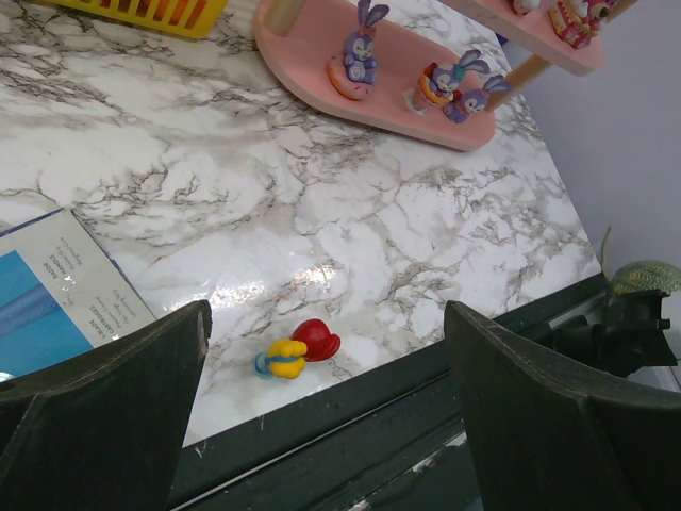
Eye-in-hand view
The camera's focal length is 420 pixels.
The bench @ column 319, row 213 — depth? Roughly is fine. Tell me briefly.

Estimated at 17 in.

Need to know the nearer one: the red-and-yellow toy @ column 298, row 349 or the blue card @ column 53, row 305. Tell me briefly.

The blue card, by the look of it.

Pixel column 354, row 473 and pixel column 408, row 96: how much farther off is the second one? Roughly is fine. Tell me briefly.

Pixel column 408, row 96 sits 7 in further back.

Measure the straight-line distance from the red-and-yellow toy @ column 298, row 349 to the blue card @ column 53, row 305. Roughly is fine. Tell me briefly.

6 in

How far off is the bench @ column 319, row 213 from pixel column 408, row 96? Roughly is fine. Tell me briefly.

Close to 9 in.

Find how much deeper pixel column 294, row 450 is than pixel column 82, row 360 in this image. Roughly is fine. Tell me briefly.

by 10 in

